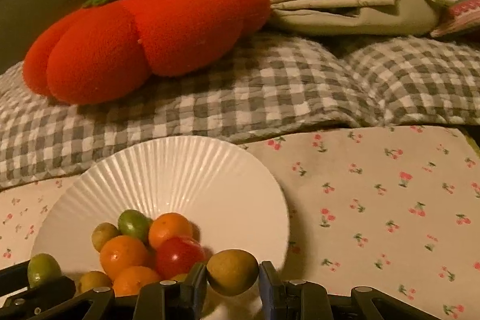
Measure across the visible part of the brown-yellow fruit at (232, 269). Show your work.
Real size ≈ 2.1 cm
Edges: (231, 249), (234, 296)
Apparent size = √((234 − 231)² + (296 − 249)²) = 47 px
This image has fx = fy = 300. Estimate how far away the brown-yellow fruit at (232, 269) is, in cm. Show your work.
Distance from the camera = focal length × real size / apparent size = 300 × 2.1 / 47 = 13.4 cm
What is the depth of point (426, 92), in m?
0.288
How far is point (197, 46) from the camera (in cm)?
29.0
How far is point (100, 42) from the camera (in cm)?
27.1
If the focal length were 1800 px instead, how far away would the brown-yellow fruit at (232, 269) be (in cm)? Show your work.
Distance from the camera = focal length × real size / apparent size = 1800 × 2.1 / 47 = 80.4 cm
